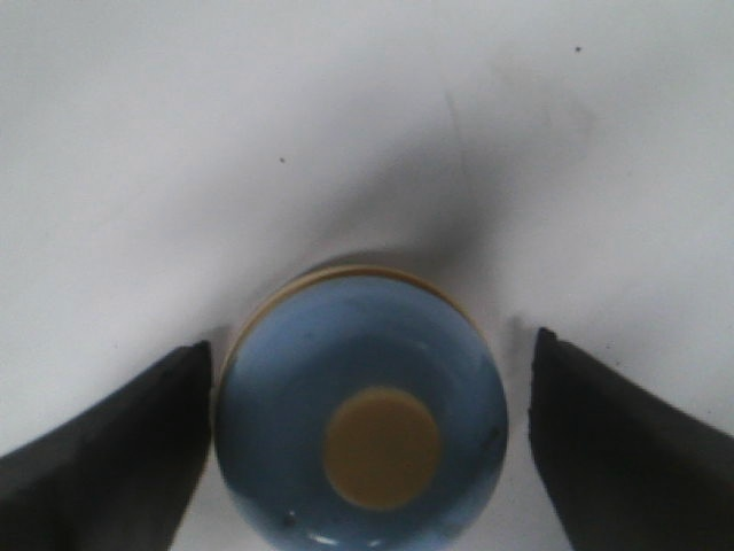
- Work out how far point <568, 30> is from the camera's viewpoint. Answer in a sentence.
- It's roughly 14.8 cm from the lens.
- Measure point <143, 125> to point <134, 276>, straight line. Answer in a sentence.
- The distance is about 3.7 cm.
- Tell me how far into the scene point <143, 125> sits, measured from the camera. Tell me briefly.
- Around 13.9 cm.
- camera to point <717, 471> longer than camera to point <4, 448>? (yes/no)
- no
- Work out how far point <164, 26> is from point <295, 243>. Tell me briefly.
- Best guess: 6.3 cm.
- Let me know the depth of point <295, 243>. Answer in a sentence.
- I'd say 13.9 cm.
- how about point <164, 26>, is it farther than 20 cm from the camera
(yes/no)
- no
